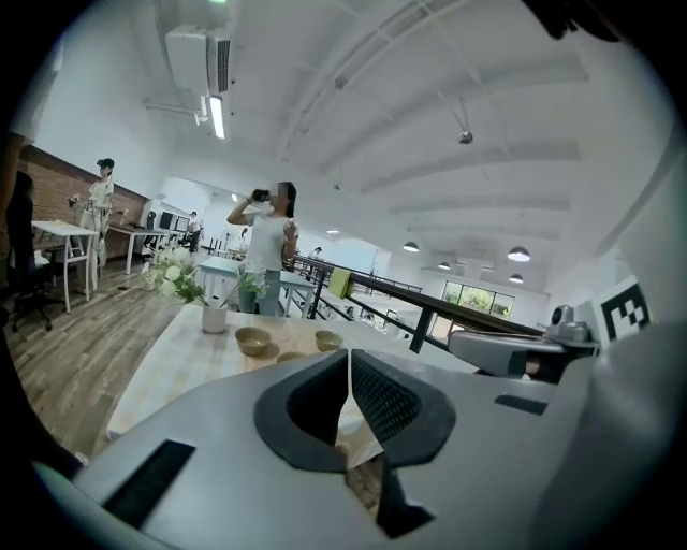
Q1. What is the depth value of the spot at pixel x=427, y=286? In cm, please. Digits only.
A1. 577.8

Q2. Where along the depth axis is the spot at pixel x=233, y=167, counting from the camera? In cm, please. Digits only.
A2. 297.1

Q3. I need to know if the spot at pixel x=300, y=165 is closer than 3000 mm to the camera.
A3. no

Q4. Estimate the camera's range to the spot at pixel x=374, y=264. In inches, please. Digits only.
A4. 224.7

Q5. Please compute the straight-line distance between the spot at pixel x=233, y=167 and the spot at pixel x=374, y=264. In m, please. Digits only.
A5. 5.077

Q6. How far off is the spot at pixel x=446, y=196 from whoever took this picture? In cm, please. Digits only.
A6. 354.2

